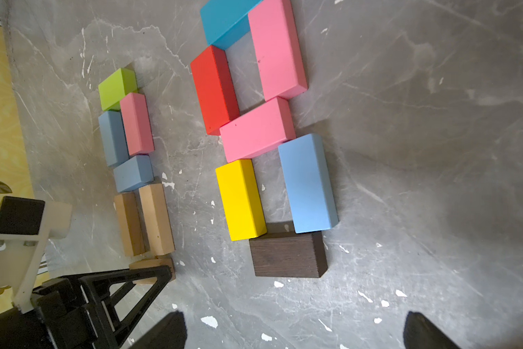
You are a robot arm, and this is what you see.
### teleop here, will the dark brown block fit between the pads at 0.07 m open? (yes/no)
yes

